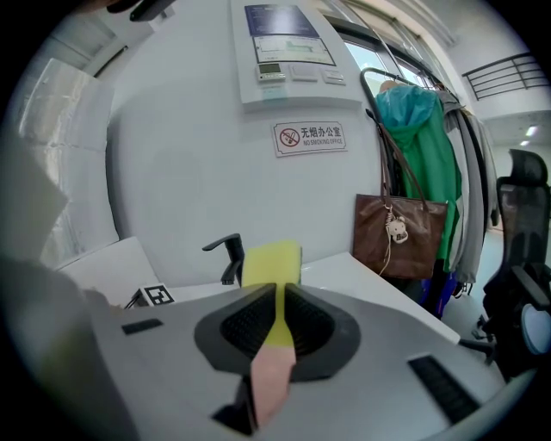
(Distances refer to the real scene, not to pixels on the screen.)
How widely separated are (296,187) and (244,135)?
23.5 cm

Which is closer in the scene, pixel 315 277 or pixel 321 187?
pixel 315 277

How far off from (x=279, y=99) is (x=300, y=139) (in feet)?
0.473

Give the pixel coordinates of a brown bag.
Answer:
[400, 232]

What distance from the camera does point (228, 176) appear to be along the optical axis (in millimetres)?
377

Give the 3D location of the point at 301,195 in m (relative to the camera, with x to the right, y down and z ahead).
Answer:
(0.072, -0.075, 0.409)

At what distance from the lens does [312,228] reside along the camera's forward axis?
1.401 ft

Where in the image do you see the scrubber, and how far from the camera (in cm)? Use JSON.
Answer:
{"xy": [271, 263], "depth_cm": 12.2}

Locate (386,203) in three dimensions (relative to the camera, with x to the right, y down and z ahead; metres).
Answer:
(0.355, -0.052, 0.356)

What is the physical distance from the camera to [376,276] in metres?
0.289

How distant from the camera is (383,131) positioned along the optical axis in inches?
13.21

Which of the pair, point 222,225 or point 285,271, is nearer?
point 285,271

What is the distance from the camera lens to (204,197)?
376mm

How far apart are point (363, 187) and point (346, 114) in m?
0.288

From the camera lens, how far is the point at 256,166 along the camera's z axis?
0.383 m

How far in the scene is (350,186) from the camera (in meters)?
0.417

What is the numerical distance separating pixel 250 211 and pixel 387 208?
0.447 meters

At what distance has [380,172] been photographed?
0.394 meters

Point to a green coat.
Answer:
[422, 146]

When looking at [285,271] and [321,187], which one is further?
[321,187]
